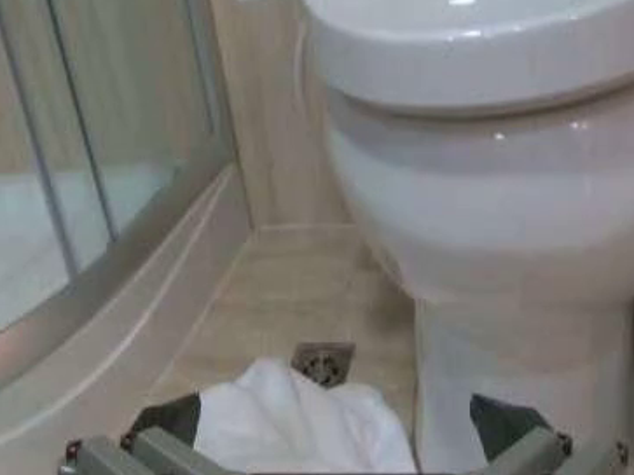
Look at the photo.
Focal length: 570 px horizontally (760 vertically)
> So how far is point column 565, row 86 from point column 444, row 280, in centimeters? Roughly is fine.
14 centimeters
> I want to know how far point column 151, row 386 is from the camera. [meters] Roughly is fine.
0.94 meters
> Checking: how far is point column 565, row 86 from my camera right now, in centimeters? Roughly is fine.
32 centimeters
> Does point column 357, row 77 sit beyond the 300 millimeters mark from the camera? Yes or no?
Yes
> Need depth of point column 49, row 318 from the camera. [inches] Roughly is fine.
32 inches
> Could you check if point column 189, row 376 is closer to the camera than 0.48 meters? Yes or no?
No
